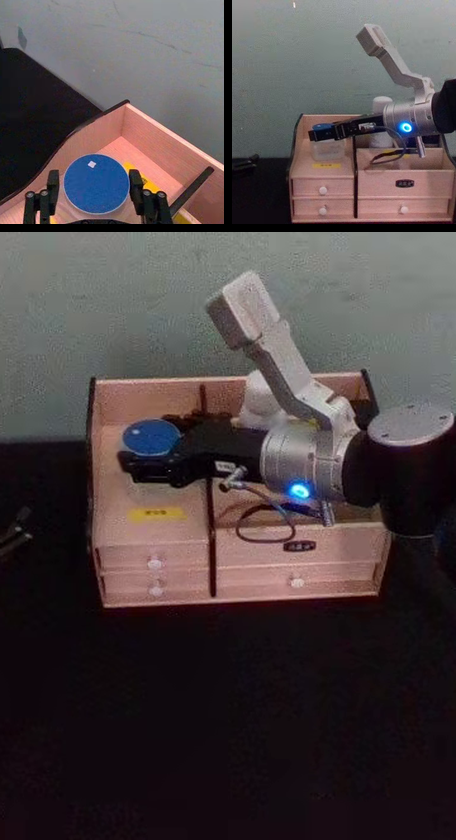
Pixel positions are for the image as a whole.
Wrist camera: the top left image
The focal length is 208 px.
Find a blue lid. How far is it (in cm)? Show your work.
Position in the image: (97, 183)
Opposite edges: (63, 183), (129, 183)
Size in the image = 129 - 63 = 66 px
Real size ≈ 4.5 cm
Distance from the camera = focal length · real size / size in the image = 208 · 4.5 / 66 = 14.2 cm
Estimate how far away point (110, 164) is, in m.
0.150
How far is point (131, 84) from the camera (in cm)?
35.4
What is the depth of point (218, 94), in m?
0.244
